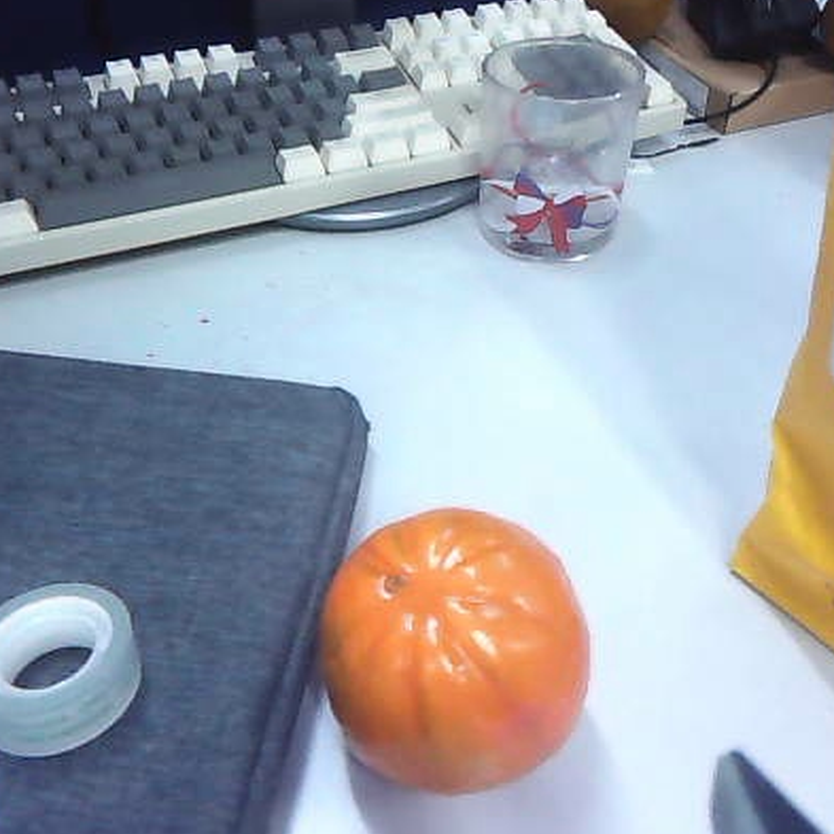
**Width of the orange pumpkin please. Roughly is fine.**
71 mm

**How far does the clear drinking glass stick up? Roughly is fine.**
87 mm

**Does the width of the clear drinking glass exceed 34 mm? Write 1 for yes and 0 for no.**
1

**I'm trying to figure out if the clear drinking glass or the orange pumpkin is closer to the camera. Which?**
The orange pumpkin

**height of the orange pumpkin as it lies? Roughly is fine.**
70 mm

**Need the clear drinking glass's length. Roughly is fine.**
121 mm

